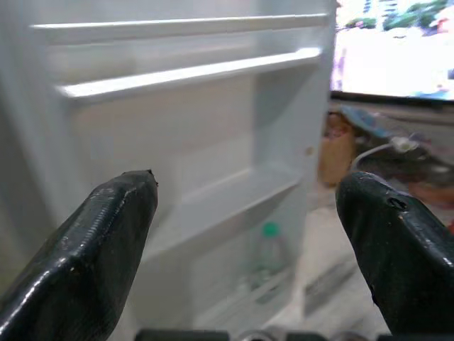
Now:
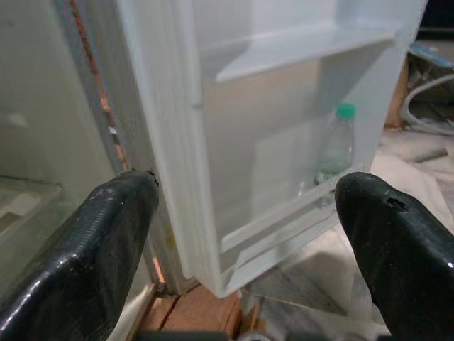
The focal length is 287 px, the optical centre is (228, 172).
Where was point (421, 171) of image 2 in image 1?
hidden
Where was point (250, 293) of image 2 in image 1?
out of view
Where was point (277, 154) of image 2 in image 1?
[213, 269]
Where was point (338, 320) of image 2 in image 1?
out of view
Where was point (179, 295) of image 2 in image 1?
out of view
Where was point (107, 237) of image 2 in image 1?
on the gripper
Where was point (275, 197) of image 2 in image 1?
[215, 298]
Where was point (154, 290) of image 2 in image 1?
out of view
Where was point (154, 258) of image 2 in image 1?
out of view
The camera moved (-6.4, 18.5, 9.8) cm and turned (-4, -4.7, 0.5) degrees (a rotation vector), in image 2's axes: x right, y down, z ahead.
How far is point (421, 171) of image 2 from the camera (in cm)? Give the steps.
Match in image 1: hidden, so can't triangulate
Depth: about 117.9 cm
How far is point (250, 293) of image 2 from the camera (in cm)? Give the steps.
Match in image 1: out of view, so can't triangulate
Depth: about 76.5 cm
